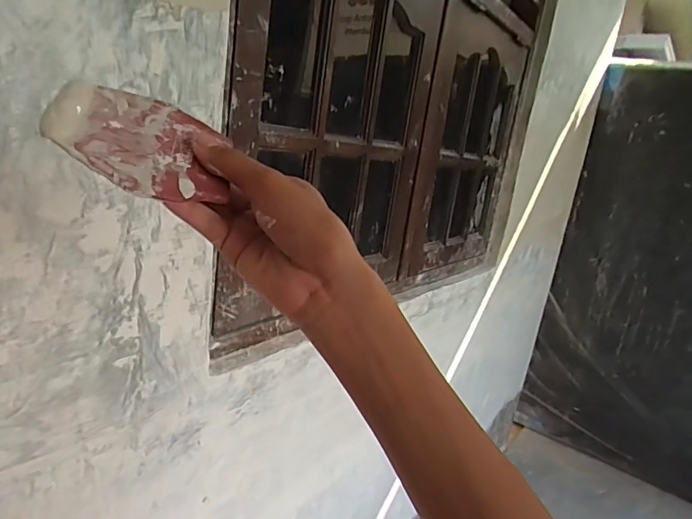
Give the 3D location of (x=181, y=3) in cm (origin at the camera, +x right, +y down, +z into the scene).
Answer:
(-15.8, -24.5, 45.6)

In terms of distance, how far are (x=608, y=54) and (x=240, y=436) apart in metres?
1.697

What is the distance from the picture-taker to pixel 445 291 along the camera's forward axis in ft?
3.878

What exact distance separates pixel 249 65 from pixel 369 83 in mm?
265

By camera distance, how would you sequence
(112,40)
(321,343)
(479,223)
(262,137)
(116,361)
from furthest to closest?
(479,223) > (262,137) > (116,361) > (112,40) > (321,343)

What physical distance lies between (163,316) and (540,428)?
2.459m

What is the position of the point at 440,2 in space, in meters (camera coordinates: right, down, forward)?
(0.169, -0.463, 0.855)

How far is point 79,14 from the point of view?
391 mm

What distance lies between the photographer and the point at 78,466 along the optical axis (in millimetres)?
504

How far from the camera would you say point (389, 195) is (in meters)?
0.927

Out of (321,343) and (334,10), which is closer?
(321,343)

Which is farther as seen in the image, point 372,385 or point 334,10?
point 334,10

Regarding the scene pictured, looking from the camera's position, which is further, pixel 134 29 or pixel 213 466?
pixel 213 466

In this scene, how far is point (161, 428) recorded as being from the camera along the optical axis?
575 millimetres

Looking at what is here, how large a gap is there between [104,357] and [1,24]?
12.17 inches

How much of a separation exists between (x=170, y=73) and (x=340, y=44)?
31.2cm

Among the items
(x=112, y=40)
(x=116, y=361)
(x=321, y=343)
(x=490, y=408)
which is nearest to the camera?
(x=321, y=343)

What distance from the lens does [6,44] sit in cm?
35.7

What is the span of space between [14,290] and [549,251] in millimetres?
1882

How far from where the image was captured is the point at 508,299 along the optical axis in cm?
166.6

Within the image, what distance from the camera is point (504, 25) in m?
1.072

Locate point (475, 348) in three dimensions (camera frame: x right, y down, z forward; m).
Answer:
(0.458, 0.316, 1.681)

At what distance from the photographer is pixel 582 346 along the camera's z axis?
2.294 meters
